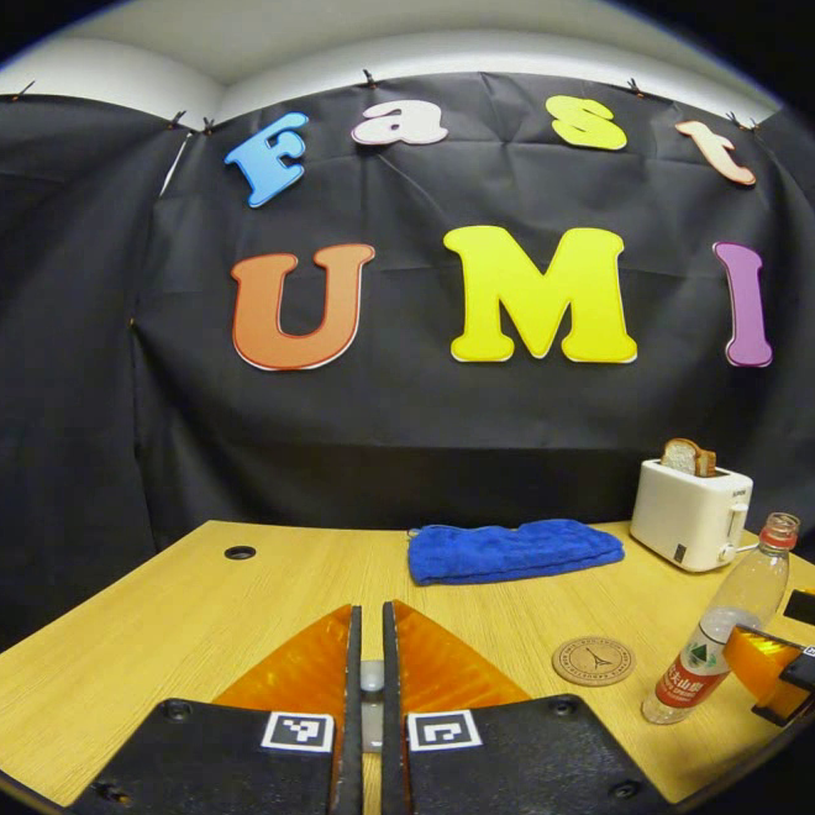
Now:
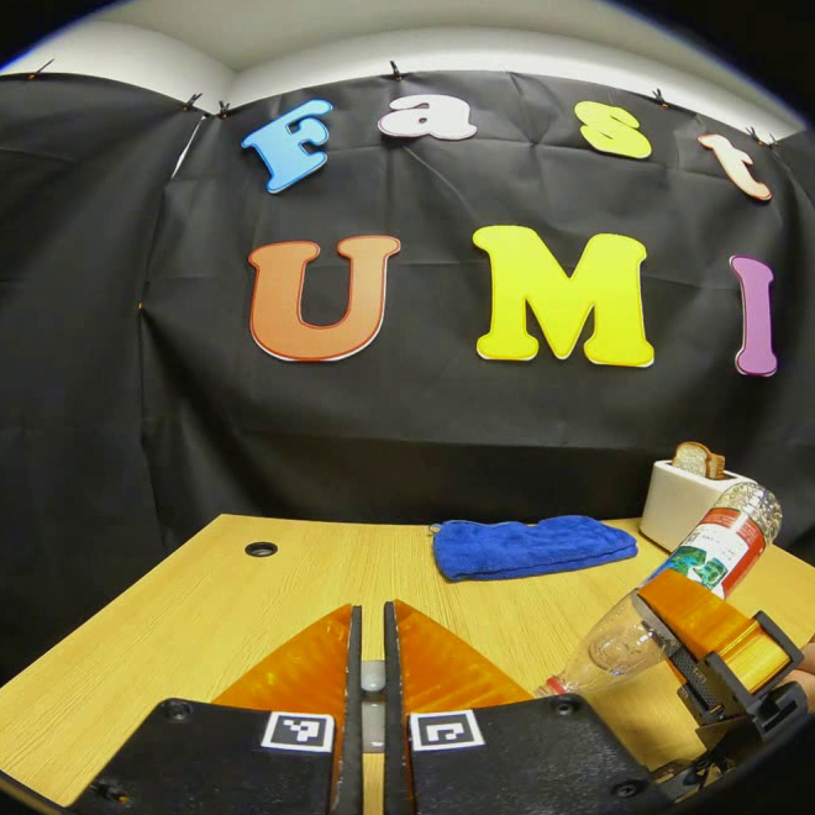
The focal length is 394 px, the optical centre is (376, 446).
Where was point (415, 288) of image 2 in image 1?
[389, 293]
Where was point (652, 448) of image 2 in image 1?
[640, 447]
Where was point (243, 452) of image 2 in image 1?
[229, 460]
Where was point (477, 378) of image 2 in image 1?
[453, 381]
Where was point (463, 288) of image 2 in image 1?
[437, 291]
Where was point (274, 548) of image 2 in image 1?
[253, 552]
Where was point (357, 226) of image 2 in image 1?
[333, 236]
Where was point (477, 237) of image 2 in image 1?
[448, 239]
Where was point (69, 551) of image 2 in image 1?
[66, 555]
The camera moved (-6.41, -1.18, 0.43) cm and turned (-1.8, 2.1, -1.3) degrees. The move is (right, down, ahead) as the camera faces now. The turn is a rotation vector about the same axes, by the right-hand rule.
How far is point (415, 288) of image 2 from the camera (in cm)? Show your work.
Same point in image 1: (389, 293)
Lens distortion: too large to triangulate
Depth ≈ 66.0 cm
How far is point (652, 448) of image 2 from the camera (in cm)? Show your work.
Same point in image 1: (640, 447)
Lens distortion: too large to triangulate
Depth ≈ 60.5 cm
